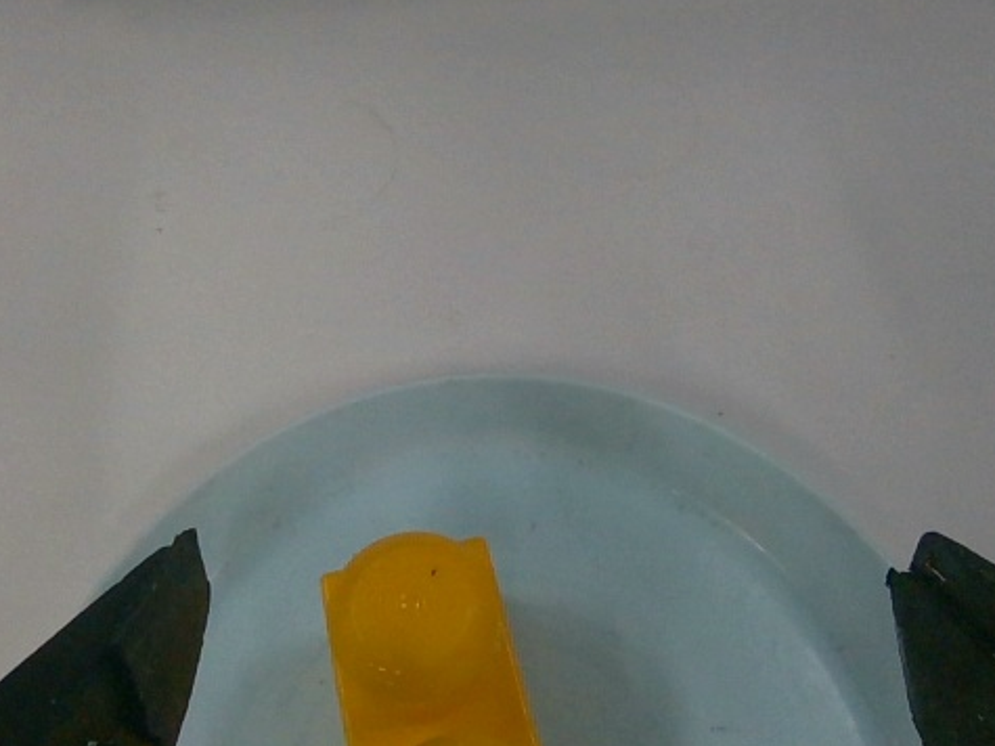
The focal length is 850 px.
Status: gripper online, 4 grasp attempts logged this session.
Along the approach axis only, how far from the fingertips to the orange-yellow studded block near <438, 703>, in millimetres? 10
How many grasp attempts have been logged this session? 4 grasp attempts
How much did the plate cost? I can't tell from the photo.
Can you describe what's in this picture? A yellow-orange block sits on a pale blue plate on a whitish surface, with dark gripper fingers at the lower left and right edges.
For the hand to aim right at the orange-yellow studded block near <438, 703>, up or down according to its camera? down
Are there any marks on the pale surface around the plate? Yes, it has a few tiny dark specks on it.
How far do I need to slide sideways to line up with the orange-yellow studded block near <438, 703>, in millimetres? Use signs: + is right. -14
